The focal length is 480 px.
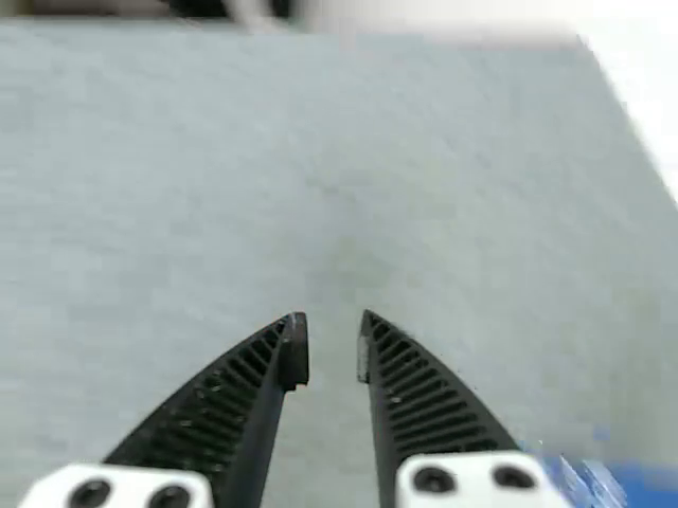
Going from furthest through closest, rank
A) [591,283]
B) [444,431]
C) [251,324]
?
[591,283] > [251,324] > [444,431]

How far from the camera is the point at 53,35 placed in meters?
0.41

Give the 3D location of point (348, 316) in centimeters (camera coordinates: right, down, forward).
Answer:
(1.6, 5.2, 36.2)

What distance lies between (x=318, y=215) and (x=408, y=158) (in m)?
0.11

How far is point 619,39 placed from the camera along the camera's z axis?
0.53 meters

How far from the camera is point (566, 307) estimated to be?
1.381 feet

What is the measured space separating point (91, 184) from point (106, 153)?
0.03 meters

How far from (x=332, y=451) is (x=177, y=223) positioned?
0.648 ft

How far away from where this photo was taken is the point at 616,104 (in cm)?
54.6

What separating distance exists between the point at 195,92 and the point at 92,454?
28.7 centimetres

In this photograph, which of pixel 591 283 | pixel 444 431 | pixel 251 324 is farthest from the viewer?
pixel 591 283

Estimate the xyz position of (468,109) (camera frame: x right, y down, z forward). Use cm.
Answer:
(14.4, -14.0, 48.9)

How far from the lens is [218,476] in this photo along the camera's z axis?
0.255ft

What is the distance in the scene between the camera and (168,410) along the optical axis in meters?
0.09

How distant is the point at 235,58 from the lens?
44.0cm

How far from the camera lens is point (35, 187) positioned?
34.8 centimetres

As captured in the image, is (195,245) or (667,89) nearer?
(195,245)

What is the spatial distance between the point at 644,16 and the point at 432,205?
12.62 inches

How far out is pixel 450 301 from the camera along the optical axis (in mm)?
389

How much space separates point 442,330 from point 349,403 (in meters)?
0.10

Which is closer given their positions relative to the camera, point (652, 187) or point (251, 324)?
point (251, 324)

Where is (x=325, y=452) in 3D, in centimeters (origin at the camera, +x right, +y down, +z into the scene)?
(-0.1, 13.5, 32.0)
